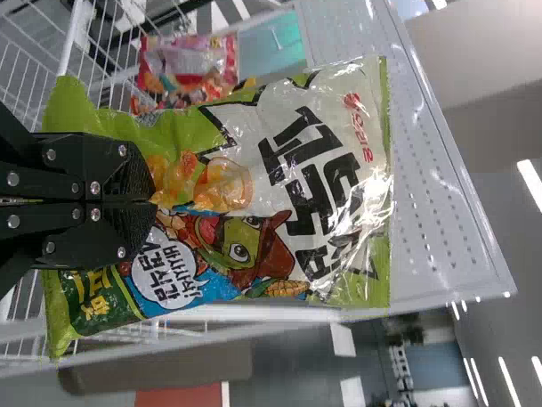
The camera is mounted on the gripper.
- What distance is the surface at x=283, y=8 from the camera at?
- roughly 79.0 centimeters
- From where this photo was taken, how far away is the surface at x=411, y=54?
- roughly 61.8 centimeters
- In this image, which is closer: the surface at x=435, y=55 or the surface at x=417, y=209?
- the surface at x=417, y=209
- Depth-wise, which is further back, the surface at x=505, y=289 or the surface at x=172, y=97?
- the surface at x=172, y=97
